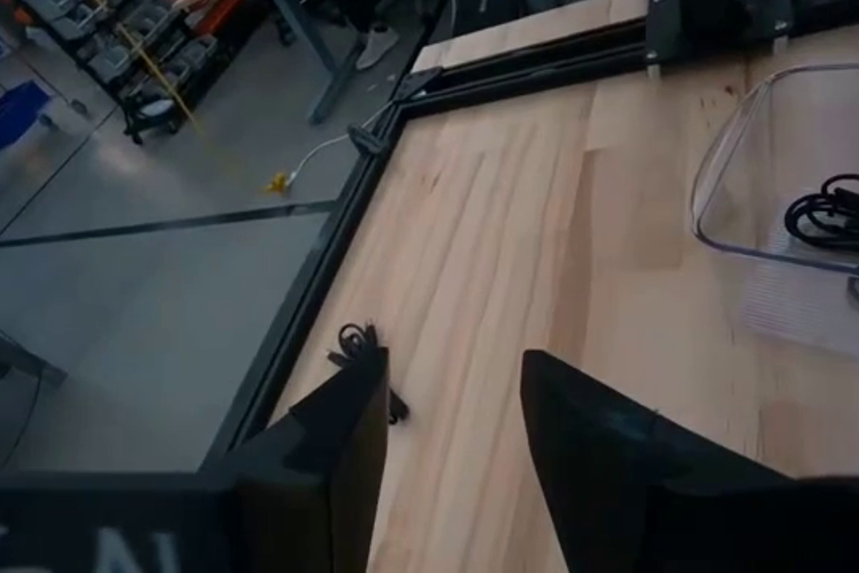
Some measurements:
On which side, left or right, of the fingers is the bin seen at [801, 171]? Pretty sure it's right.
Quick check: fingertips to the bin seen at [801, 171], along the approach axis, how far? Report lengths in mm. About 312 mm along the axis.
